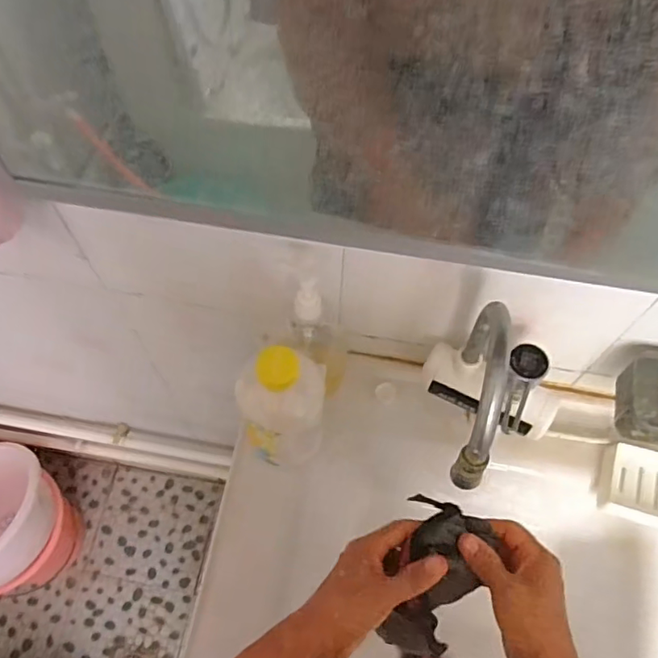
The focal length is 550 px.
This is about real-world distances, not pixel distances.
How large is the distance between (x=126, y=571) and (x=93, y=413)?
0.49 m

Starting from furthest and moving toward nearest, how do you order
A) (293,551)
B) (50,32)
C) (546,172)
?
(50,32), (293,551), (546,172)

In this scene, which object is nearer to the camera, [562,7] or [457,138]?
[562,7]

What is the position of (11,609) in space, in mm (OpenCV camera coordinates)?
(-807, 714, 1274)

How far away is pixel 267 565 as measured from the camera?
606mm

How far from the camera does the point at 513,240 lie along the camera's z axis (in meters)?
0.33

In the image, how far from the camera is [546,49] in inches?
9.62

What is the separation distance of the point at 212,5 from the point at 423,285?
145.2 centimetres

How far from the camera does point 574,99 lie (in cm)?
25.8

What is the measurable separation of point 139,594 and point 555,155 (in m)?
1.41

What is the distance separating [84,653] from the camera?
1226mm

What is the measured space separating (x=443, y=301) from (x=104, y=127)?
146.0 cm

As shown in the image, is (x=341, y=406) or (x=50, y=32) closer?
(x=341, y=406)

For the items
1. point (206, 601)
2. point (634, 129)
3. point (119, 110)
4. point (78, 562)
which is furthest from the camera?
point (119, 110)

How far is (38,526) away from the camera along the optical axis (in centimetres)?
105.8

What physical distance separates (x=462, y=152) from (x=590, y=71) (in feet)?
0.20

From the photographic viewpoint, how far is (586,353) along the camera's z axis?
2.236 feet

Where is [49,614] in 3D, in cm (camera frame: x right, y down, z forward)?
(-70.8, 72.5, 126.8)

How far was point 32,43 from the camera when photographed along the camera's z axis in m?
1.56

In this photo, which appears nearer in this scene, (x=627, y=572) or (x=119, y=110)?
(x=627, y=572)

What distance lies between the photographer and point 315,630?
38.0 cm

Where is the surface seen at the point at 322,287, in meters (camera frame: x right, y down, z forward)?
(-0.007, -0.036, 0.611)

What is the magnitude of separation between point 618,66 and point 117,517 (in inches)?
58.26
